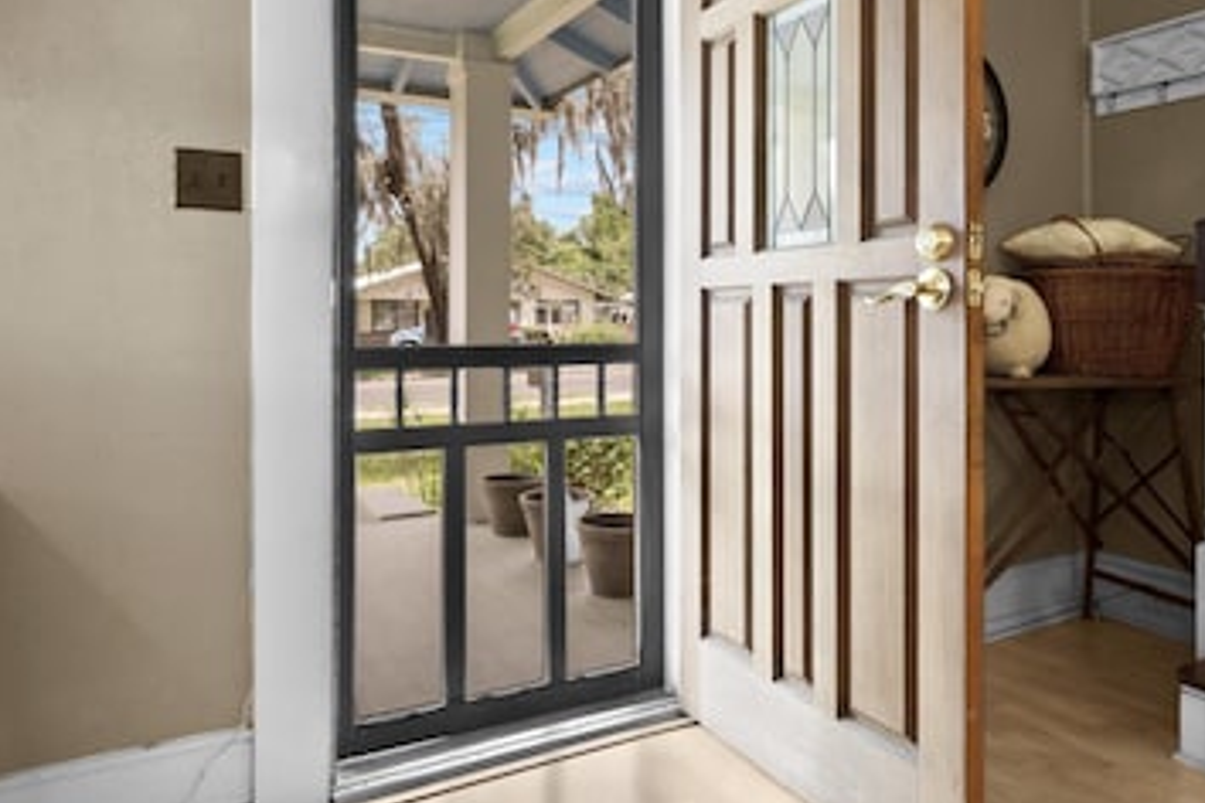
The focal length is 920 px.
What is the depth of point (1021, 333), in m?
2.494
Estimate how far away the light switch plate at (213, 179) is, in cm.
177.5
